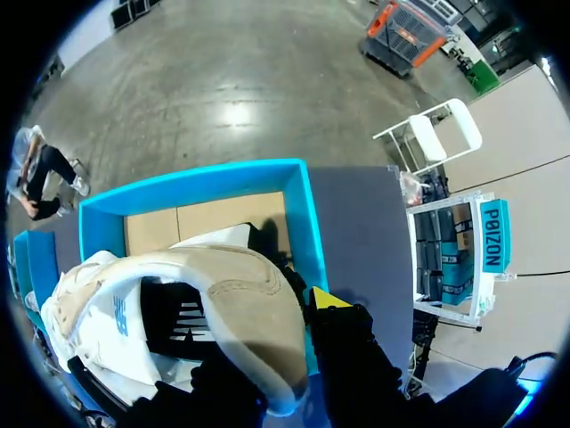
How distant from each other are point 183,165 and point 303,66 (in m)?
1.465

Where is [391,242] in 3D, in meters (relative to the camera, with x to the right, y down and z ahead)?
(0.233, 0.059, 0.423)

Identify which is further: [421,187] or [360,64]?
[360,64]

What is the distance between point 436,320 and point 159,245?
205.0cm

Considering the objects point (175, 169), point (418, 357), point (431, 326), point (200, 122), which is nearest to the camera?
point (175, 169)

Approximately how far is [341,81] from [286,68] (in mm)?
571

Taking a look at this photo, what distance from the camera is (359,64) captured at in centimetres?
164.0

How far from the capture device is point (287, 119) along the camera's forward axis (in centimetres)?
127.3

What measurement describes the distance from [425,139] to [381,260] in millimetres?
1192

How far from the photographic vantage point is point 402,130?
1.450m

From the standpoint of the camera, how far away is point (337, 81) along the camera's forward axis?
1.477 m

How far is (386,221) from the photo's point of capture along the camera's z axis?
426 millimetres

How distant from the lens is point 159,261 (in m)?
0.075

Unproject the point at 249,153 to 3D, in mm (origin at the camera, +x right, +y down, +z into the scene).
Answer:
(-317, -435, 1169)

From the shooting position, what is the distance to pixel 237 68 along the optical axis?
123.5cm

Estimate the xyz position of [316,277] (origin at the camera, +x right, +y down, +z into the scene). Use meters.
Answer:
(0.025, 0.077, 0.239)

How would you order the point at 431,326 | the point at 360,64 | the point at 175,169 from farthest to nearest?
1. the point at 360,64
2. the point at 431,326
3. the point at 175,169

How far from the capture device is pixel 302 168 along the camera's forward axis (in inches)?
9.18

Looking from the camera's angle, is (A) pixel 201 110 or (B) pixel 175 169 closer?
(B) pixel 175 169

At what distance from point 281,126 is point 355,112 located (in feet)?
2.420

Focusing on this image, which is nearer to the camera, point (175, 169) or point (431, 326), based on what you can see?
point (175, 169)

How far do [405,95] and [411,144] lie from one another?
2.888 feet

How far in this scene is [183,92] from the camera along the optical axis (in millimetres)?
1088
